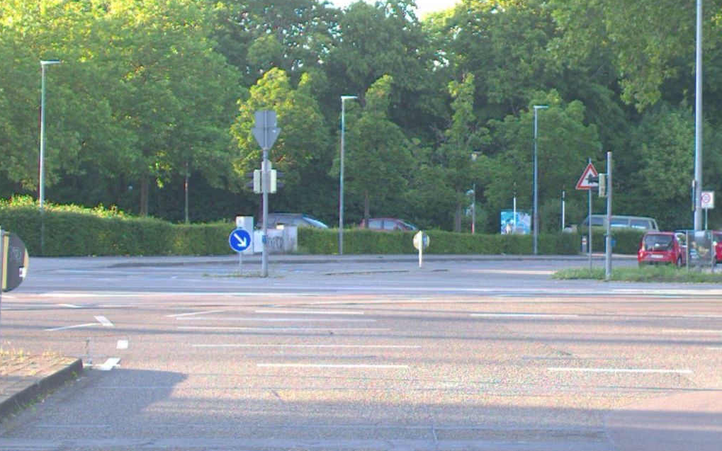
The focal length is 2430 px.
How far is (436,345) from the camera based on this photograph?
1110 inches

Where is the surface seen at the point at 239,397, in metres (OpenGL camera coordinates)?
(-1.06, -1.49, -21.18)

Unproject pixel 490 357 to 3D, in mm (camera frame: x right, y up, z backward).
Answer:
(1431, -1452, -26788)

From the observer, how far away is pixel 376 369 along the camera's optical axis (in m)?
24.7

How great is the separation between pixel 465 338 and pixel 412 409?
9547mm

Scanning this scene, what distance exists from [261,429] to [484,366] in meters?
7.41

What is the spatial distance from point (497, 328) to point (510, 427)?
41.5 feet

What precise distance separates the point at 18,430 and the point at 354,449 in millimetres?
2672

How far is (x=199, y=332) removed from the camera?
99.3ft

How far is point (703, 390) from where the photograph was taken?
77.1 feet

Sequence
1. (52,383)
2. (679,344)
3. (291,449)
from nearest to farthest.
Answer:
1. (291,449)
2. (52,383)
3. (679,344)

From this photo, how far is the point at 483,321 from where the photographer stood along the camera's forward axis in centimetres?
3307

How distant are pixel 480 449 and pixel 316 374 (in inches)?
279

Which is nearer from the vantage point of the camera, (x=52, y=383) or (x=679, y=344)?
(x=52, y=383)

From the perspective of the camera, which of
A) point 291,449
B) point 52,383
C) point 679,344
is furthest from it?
point 679,344

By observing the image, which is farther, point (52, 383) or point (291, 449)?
point (52, 383)

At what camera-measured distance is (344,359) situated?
25953 millimetres

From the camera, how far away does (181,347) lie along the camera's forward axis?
27598 millimetres

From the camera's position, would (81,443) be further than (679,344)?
No

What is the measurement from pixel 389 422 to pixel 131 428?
7.05 ft

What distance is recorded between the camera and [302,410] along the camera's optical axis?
64.8 ft

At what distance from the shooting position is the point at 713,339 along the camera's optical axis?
29.9 metres

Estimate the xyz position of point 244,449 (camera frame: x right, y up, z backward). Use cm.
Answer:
(-80, -152, -1653)
